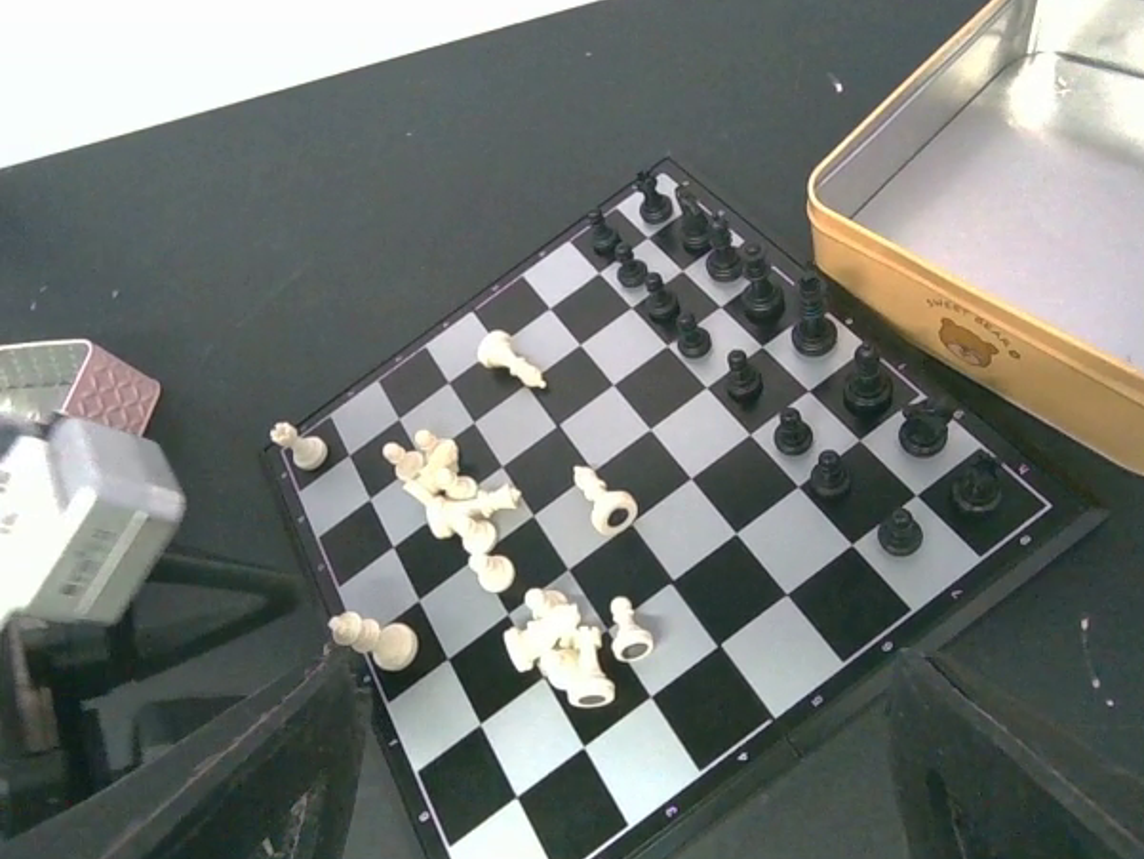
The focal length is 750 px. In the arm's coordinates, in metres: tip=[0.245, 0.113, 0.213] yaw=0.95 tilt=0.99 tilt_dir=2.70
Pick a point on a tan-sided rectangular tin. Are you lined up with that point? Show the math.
Tan-sided rectangular tin: at (1021, 206)
Where the gripper would land if lowered vertically: (776, 797)
Error right in the image ≈ 0.140 m
Error up in the image ≈ 0.244 m
Image right, in the arm's axes = (cos(yaw), sin(yaw)) = (cos(0.95), sin(0.95)) = (0.582, 0.813)
Image up, in the arm's axes = (-sin(yaw), cos(yaw)) = (-0.813, 0.582)
Move = error right × image right + error up × image up = 0.140 × (0.582, 0.813) + 0.244 × (-0.813, 0.582) = (-0.117, 0.256) m
Target = tip + move = (0.245, 0.113) + (-0.117, 0.256) = (0.128, 0.369) m
Length of the move = √((-0.117)² + 0.256²) = 0.281 m
Lined up (within 0.02 m)? 0.281 ≥ 0.02, so no
